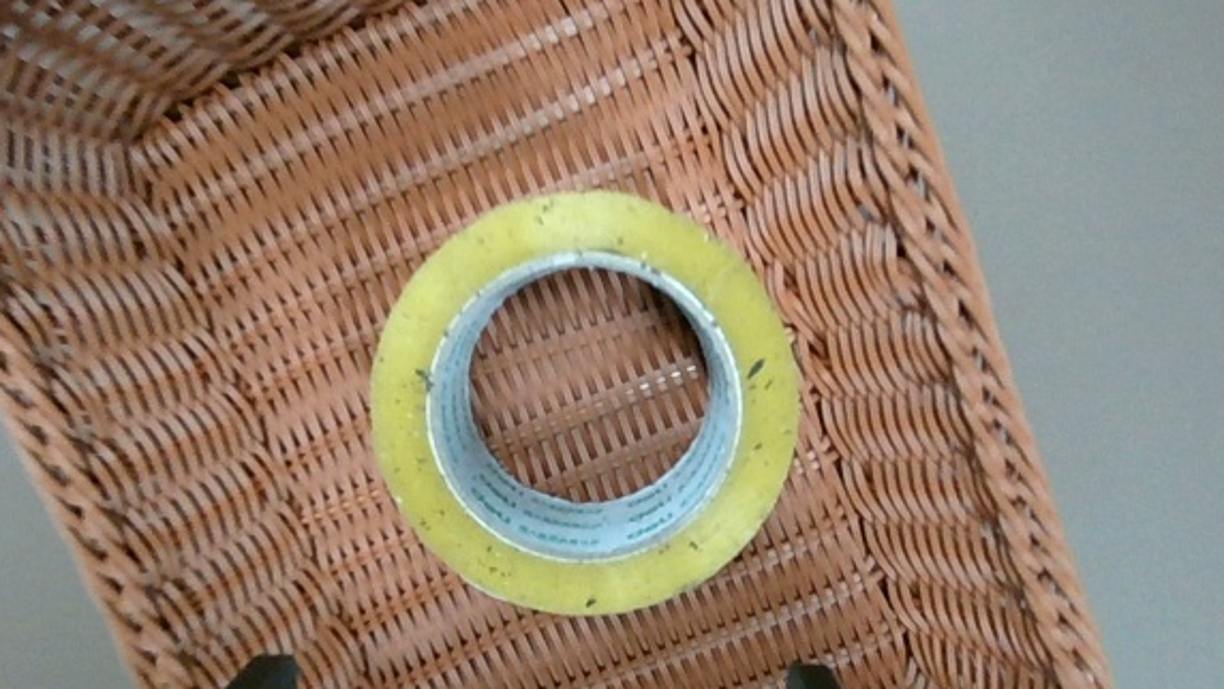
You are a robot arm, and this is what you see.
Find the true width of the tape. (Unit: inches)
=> 4.4
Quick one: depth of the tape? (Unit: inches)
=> 8.6
